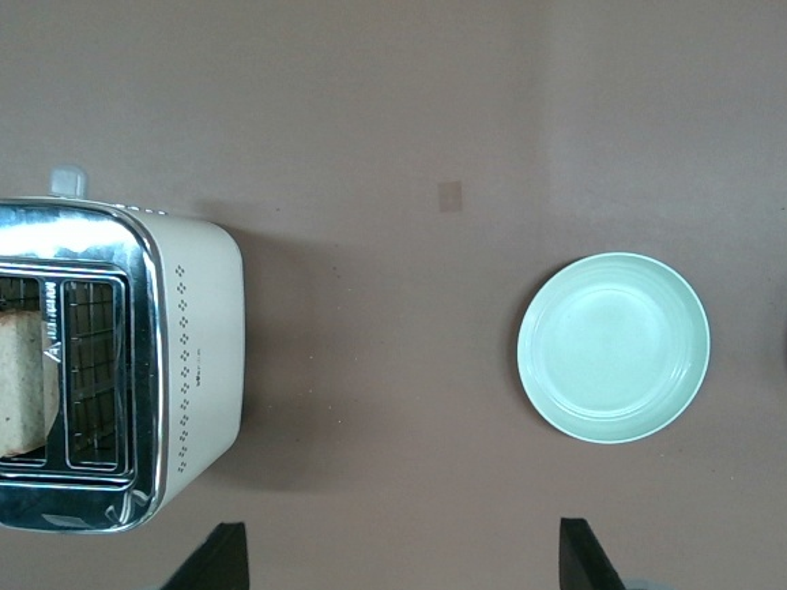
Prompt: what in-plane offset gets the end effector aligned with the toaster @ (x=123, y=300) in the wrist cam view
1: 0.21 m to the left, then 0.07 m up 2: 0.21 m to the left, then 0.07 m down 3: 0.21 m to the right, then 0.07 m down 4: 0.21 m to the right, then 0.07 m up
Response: 1: 0.21 m to the left, then 0.07 m up

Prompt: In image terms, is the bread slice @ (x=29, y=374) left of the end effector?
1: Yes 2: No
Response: 1: Yes

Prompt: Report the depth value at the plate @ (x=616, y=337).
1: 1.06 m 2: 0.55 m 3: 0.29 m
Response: 2: 0.55 m

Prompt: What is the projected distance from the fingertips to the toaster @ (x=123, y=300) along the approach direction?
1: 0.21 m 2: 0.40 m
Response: 1: 0.21 m

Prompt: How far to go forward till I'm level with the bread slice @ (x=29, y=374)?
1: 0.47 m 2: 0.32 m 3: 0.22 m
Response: 3: 0.22 m

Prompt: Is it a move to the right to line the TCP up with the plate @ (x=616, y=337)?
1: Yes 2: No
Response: 1: Yes

